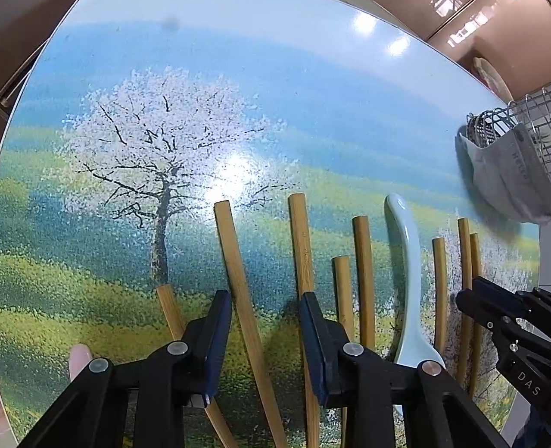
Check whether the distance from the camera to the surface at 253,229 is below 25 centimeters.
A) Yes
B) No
A) Yes
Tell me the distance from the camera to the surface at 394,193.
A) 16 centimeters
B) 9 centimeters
A) 16 centimeters
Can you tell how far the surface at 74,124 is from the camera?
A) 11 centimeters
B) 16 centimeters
A) 11 centimeters
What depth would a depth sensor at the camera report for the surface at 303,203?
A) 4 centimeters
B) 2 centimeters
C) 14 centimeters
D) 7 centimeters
C) 14 centimeters
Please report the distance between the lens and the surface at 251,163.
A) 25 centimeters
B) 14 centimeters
B) 14 centimeters
